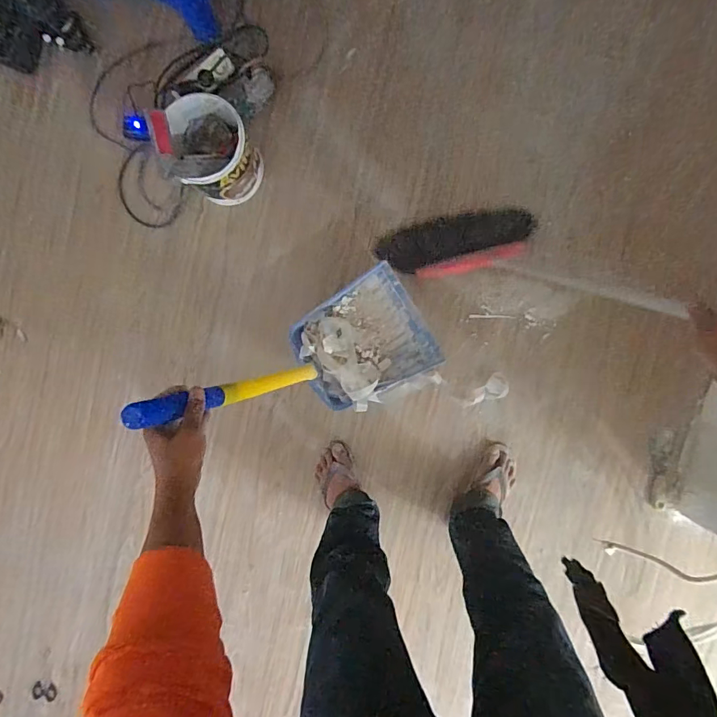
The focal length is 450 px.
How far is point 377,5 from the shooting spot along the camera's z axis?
102.9cm

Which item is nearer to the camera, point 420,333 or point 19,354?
point 420,333

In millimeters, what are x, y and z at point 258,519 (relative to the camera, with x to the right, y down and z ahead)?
(-250, 402, 1136)

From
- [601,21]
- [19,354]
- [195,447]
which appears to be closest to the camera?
[195,447]

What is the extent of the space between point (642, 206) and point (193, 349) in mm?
1118

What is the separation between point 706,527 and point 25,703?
68.01 inches

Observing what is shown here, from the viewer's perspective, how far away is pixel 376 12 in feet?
3.382

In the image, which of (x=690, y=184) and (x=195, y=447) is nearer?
(x=195, y=447)

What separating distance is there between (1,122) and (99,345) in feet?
1.878

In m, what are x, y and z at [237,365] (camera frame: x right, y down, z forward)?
(-0.300, 0.018, 1.126)

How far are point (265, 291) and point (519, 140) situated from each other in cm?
69.0

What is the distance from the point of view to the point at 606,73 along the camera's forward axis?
101.5 centimetres

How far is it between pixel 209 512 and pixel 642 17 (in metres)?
1.516

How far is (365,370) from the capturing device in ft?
3.286

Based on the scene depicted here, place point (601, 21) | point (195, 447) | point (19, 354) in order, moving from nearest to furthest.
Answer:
point (195, 447) → point (601, 21) → point (19, 354)

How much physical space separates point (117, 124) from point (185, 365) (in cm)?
58.6

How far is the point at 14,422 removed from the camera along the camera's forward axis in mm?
1126

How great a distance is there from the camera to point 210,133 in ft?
3.155

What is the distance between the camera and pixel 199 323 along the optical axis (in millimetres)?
1110

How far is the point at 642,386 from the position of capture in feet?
3.547

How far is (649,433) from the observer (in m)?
1.094

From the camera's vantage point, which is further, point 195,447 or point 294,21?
point 294,21

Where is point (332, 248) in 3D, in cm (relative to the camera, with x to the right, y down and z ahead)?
(-6.3, -26.8, 110.3)
